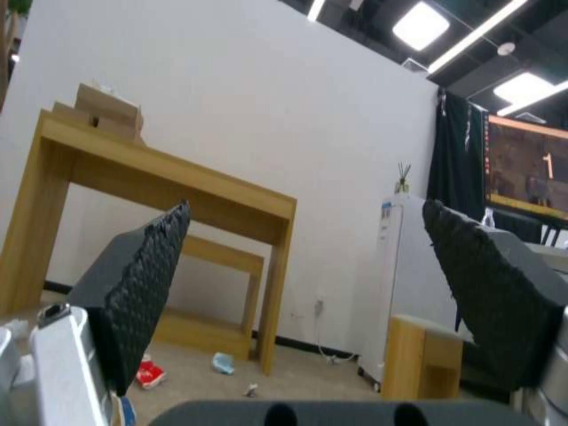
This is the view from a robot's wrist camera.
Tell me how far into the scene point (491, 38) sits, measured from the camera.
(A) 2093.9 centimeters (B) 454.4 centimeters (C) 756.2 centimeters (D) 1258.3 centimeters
(B) 454.4 centimeters
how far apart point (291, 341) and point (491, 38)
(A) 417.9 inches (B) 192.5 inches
(B) 192.5 inches
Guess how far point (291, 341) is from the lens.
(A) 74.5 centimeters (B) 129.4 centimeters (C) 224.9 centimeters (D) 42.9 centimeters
(C) 224.9 centimeters
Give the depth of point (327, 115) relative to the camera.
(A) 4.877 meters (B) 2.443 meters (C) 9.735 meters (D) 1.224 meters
(B) 2.443 meters
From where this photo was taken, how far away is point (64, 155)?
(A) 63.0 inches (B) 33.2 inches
(A) 63.0 inches
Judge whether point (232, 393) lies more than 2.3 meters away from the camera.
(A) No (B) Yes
(A) No
